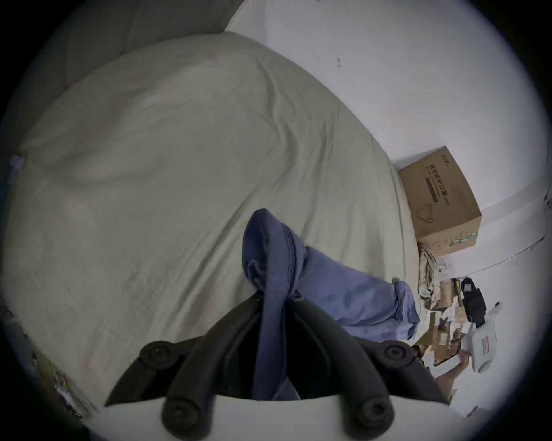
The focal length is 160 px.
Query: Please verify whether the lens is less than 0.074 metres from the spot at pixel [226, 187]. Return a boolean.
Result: false
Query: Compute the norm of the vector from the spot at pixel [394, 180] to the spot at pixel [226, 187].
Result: 0.967 metres
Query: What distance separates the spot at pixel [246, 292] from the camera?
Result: 0.156 metres
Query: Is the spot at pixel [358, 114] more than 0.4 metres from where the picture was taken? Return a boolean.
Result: true
